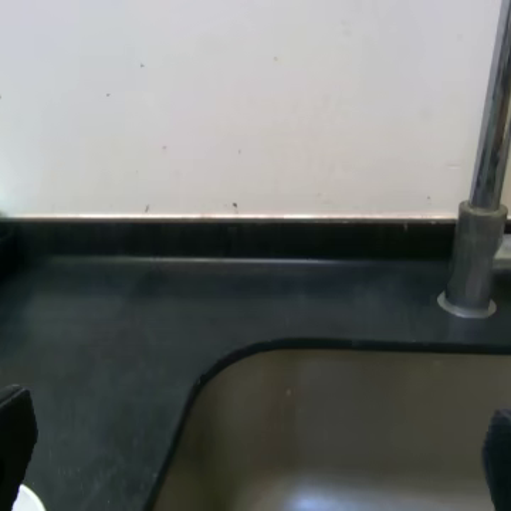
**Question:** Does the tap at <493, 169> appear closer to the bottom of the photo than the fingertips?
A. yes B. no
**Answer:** B. no

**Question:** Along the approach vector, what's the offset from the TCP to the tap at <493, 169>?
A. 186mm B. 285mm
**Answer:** B. 285mm

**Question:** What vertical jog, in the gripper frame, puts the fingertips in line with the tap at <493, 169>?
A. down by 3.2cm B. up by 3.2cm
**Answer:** A. down by 3.2cm

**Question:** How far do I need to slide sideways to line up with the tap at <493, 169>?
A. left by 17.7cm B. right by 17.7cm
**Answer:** B. right by 17.7cm

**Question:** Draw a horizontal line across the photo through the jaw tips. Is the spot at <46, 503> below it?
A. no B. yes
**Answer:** B. yes

